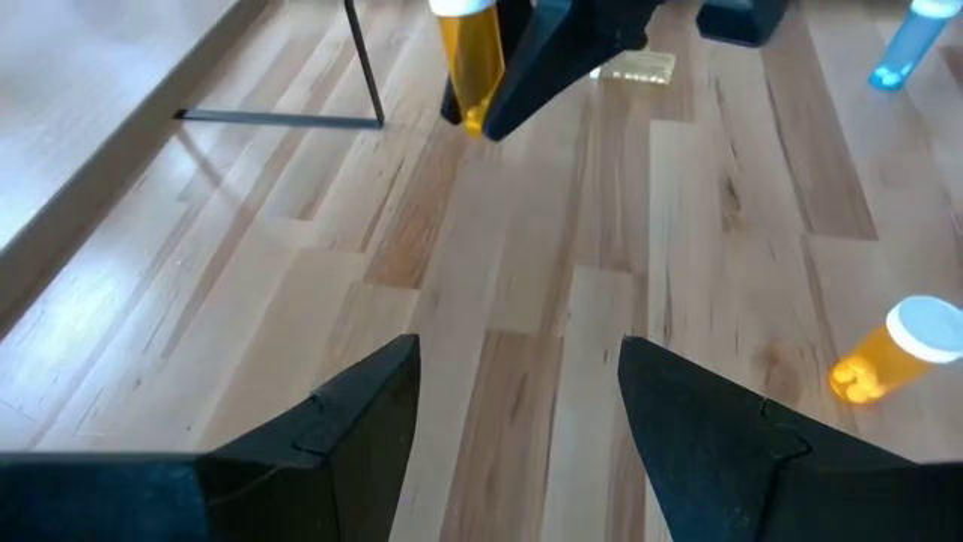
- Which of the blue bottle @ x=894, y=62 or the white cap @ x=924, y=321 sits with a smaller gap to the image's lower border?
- the white cap
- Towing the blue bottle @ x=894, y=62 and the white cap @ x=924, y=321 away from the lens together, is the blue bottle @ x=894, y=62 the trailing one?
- no
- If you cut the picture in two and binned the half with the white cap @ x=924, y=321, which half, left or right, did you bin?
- right
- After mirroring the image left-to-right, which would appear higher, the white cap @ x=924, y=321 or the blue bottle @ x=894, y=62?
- the blue bottle
